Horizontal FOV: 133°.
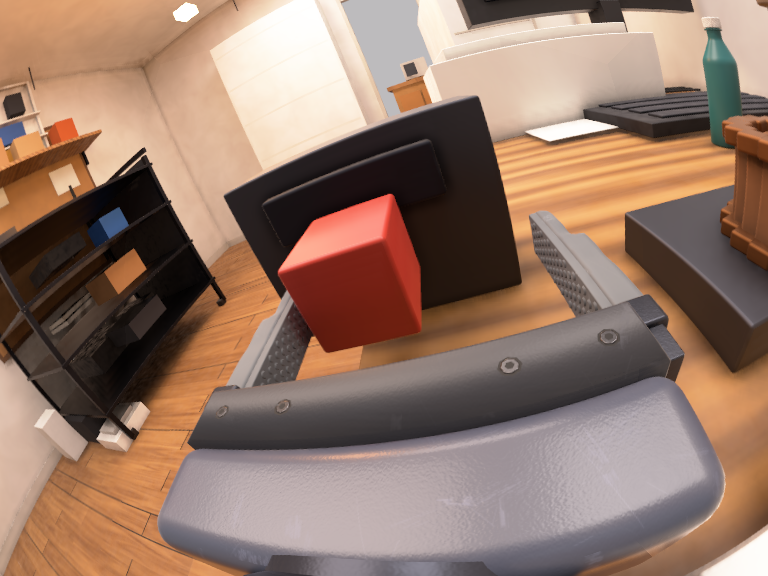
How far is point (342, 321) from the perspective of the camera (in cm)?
13.2

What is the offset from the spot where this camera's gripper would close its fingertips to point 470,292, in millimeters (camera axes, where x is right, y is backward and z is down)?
(40, -53, 14)

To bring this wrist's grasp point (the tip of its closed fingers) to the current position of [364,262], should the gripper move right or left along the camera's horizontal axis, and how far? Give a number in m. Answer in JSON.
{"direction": "left", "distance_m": 0.023}

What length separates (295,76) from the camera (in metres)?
2.790

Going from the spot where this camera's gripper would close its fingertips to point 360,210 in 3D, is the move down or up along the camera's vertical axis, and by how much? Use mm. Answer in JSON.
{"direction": "up", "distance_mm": 25}

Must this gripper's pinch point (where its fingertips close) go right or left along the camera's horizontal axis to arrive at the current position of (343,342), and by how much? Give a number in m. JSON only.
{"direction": "left", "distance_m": 0.033}

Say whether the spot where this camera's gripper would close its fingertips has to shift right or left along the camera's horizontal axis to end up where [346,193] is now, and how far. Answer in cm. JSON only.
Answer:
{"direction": "left", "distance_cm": 3.6}

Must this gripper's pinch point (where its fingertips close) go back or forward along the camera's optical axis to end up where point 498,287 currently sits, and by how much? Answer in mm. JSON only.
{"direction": "forward", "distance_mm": 49}

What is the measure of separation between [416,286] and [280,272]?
0.060m

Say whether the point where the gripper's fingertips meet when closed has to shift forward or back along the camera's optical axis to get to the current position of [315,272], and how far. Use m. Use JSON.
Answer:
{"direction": "back", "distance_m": 0.034}

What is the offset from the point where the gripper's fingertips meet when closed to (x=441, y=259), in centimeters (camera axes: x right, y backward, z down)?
(1.9, -4.2, -0.6)

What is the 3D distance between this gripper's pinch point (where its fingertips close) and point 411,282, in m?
0.019

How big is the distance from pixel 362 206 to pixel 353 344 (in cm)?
6.5

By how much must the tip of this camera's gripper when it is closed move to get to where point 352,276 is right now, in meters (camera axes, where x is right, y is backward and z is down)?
(-0.027, 0.034, 0.007)

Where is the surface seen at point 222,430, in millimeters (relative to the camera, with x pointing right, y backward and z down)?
(-40, -70, 35)

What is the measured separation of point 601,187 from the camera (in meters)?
0.273

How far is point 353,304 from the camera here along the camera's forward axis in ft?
0.418

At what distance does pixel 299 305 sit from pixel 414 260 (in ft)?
0.207

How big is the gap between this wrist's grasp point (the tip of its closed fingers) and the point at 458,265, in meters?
0.052

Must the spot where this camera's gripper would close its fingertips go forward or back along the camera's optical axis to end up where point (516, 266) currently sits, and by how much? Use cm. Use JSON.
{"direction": "forward", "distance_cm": 4.0}
